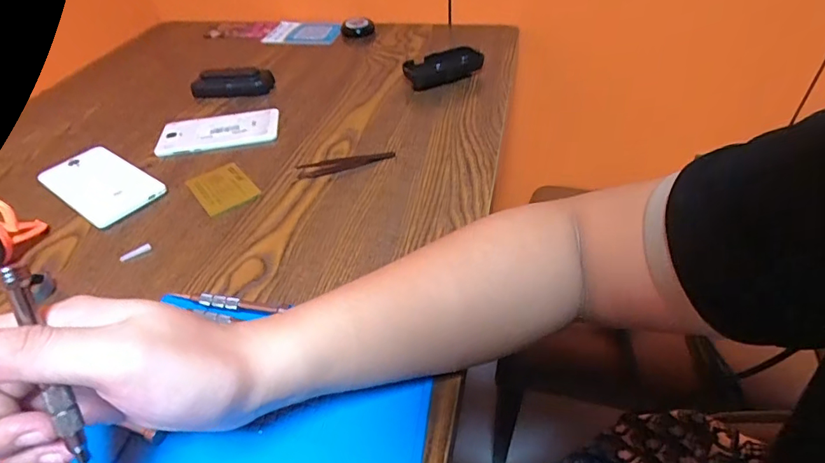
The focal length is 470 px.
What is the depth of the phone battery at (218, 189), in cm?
49.6
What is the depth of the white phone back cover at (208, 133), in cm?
58.0
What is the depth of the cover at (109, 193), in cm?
51.5
